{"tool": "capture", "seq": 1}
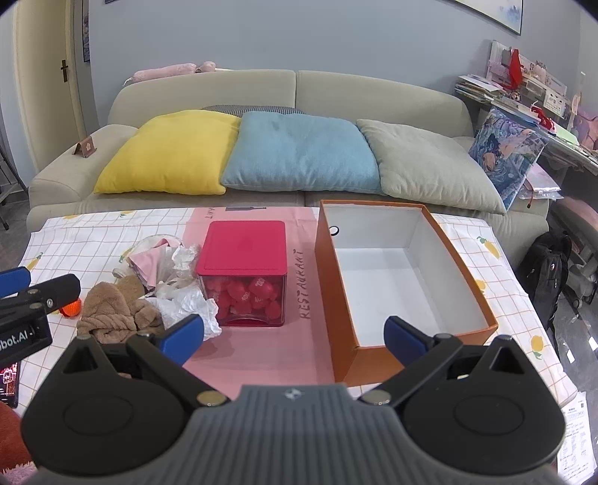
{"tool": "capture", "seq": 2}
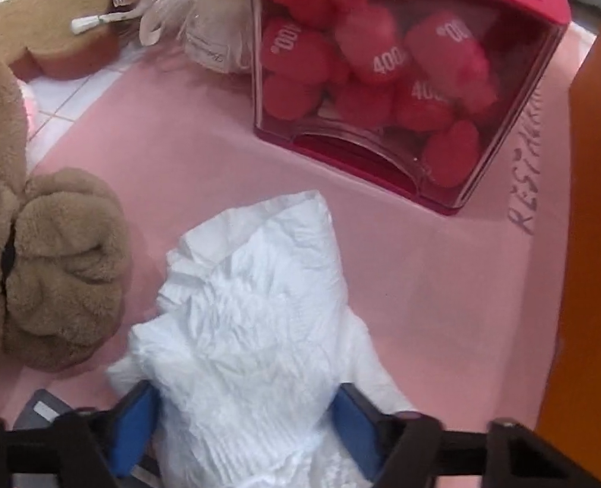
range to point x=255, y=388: 0.124 meters
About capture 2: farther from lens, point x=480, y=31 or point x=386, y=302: point x=386, y=302
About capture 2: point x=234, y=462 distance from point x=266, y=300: 0.049 meters
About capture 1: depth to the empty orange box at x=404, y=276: 0.533 meters
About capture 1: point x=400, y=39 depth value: 1.135 meters
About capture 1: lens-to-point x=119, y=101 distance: 1.128 meters
